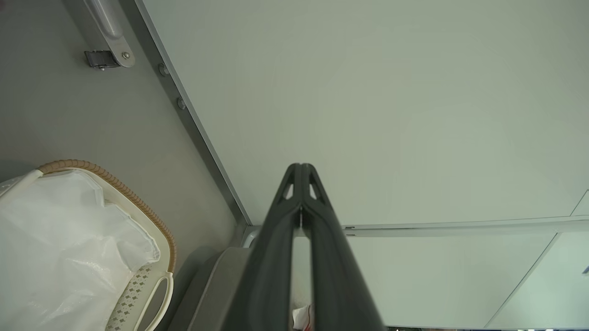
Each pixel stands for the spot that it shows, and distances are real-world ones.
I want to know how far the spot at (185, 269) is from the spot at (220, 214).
233 mm
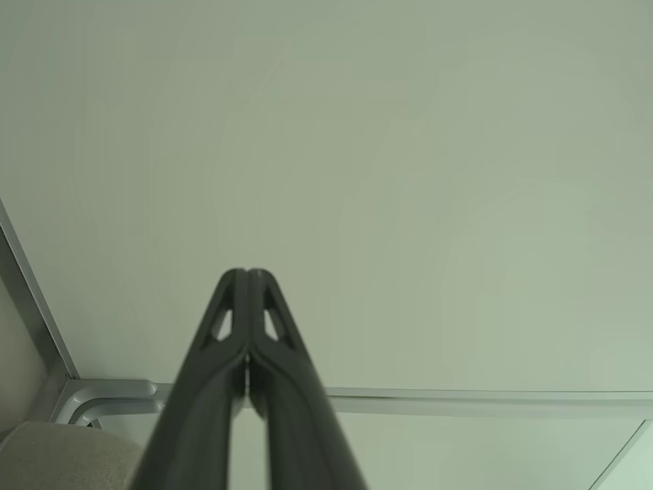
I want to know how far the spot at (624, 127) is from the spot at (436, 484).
770 mm
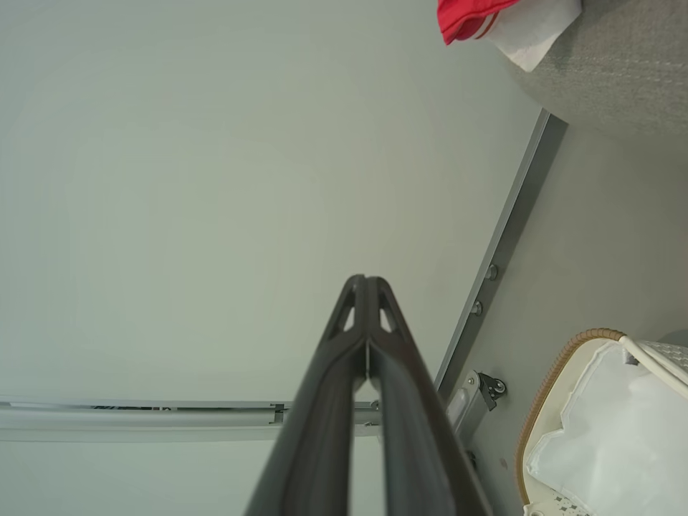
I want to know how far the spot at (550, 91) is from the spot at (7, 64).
680 mm
